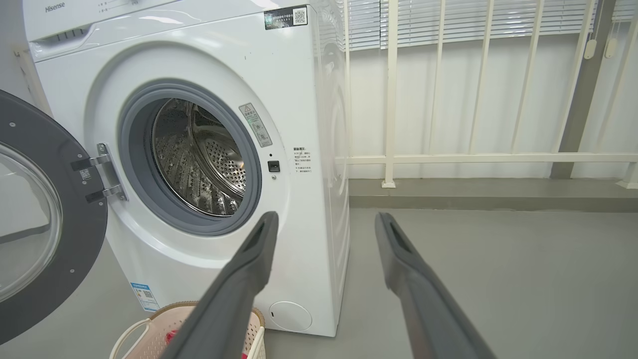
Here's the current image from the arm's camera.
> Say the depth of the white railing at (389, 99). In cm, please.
That's 106.0 cm.
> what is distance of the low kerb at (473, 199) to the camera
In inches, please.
46.2 in from the camera.
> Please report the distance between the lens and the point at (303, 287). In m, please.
About 0.520 m from the camera.
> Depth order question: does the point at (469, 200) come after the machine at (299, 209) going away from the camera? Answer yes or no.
Yes.
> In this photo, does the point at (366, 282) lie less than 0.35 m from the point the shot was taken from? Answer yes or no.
No.
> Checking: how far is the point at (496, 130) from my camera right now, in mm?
Somewhere near 1150 mm.
